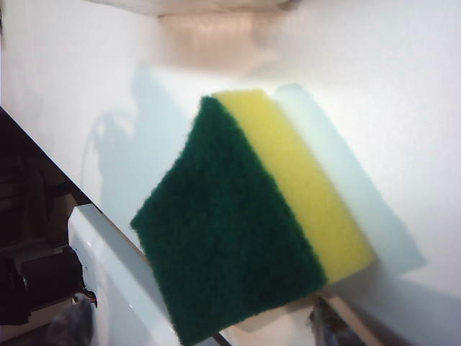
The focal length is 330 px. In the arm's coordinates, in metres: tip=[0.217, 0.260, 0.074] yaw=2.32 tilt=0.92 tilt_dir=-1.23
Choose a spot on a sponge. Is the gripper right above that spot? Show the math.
Sponge: pixel (238, 224)
Going straight down, the gripper lands at: (258, 275)
Gap right in the picture ≈ -0.009 m
Gap up in the picture ≈ 0.015 m
Picture right, in the arm's axes = (cos(yaw), sin(yaw)) = (cos(2.32), sin(2.32)) = (-0.681, 0.732)
Picture up, in the arm's axes = (-sin(yaw), cos(yaw)) = (-0.732, -0.681)
Move = gap right × picture right + gap up × picture up = -0.009 × (-0.681, 0.732) + 0.015 × (-0.732, -0.681) = (-0.005, -0.017) m
Target = tip + move = (0.217, 0.260) + (-0.005, -0.017) = (0.212, 0.243) m
Distance to move = √((-0.005)² + (-0.017)²) = 0.018 m
Lined up (within 0.02 m)? 0.018 < 0.02, so yes
